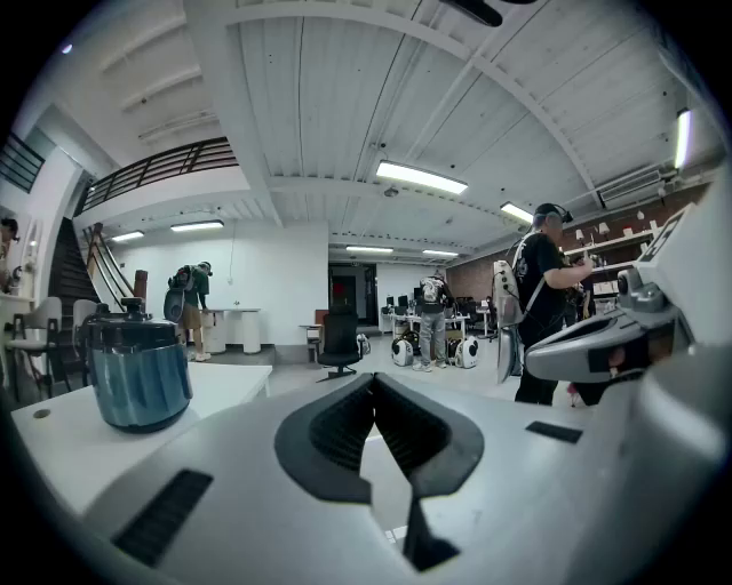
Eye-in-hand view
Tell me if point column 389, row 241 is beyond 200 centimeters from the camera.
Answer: Yes
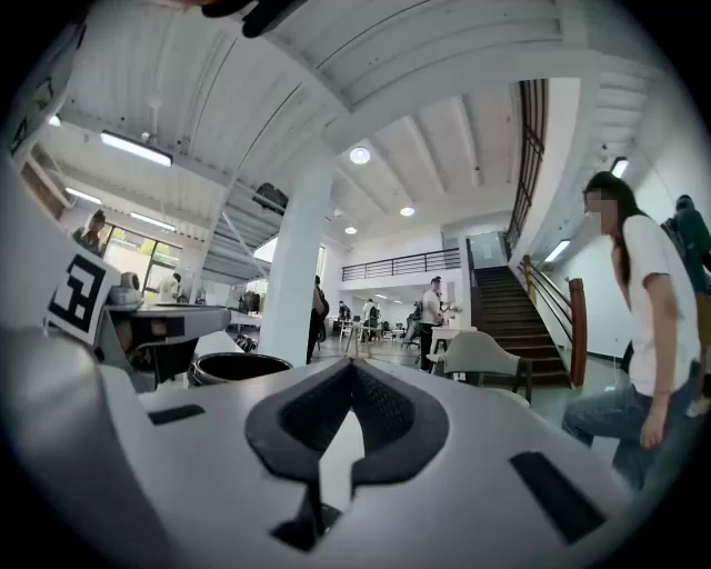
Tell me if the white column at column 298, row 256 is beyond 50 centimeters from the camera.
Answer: Yes
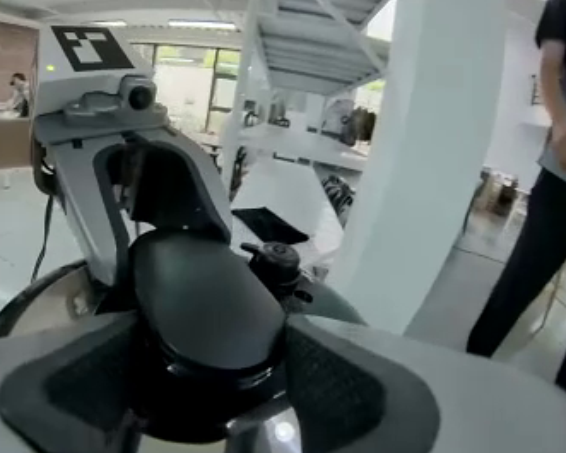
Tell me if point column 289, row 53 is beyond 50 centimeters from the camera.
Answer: Yes
